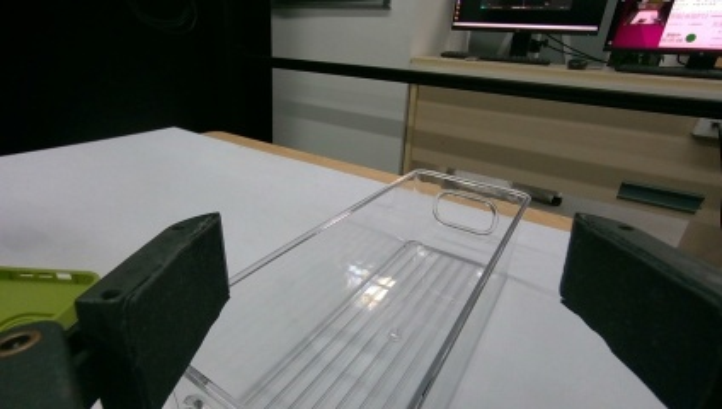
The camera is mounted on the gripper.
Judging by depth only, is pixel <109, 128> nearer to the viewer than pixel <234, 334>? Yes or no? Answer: No.
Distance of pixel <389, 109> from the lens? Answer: Along the camera's viewing axis, pixel <389, 109> is 1.57 m out.
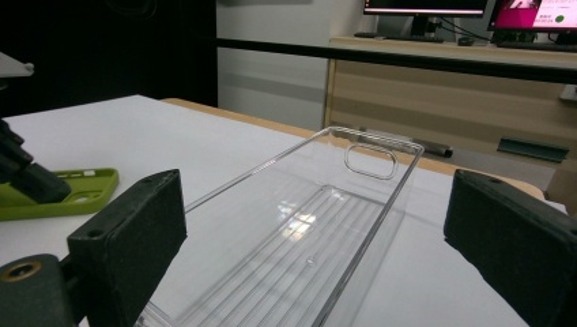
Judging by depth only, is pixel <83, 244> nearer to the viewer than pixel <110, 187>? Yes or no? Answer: Yes.
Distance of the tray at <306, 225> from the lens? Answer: Along the camera's viewing axis, the tray at <306, 225> is 0.28 m out.
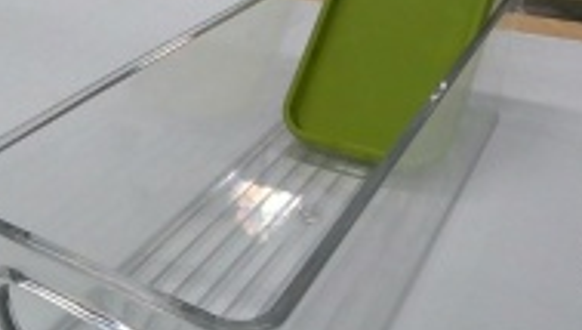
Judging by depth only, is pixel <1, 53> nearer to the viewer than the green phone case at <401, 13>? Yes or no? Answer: No.
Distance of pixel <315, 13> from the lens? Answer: Along the camera's viewing axis, pixel <315, 13> is 0.34 m out.
